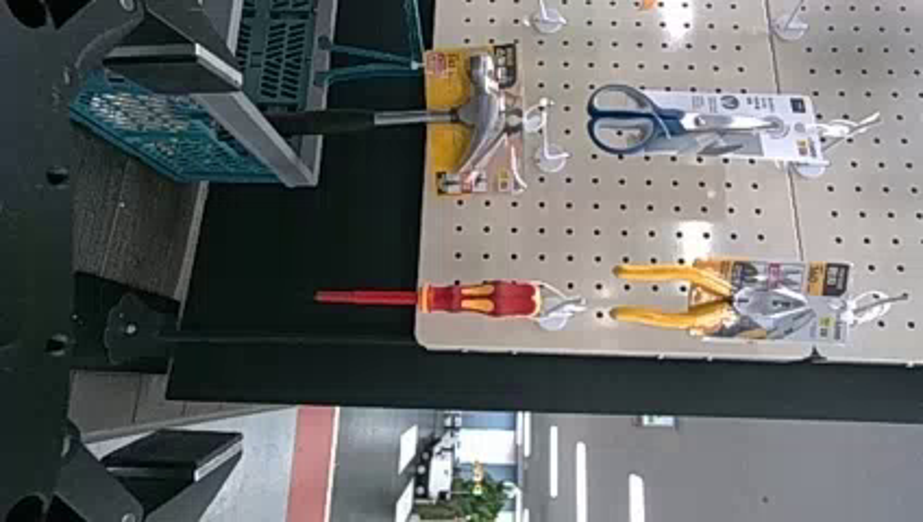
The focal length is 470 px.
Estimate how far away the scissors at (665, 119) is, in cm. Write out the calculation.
Actual span ≈ 15.9 cm
Endpoints: (591, 119), (762, 119)
Span in pixels = 762 - 591 = 171 px
Distance = focal length × actual span / span in pixels = 470 × 15.9 / 171 = 43.7 cm
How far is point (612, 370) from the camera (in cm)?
50.6
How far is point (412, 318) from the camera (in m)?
0.522
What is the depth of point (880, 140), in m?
0.520
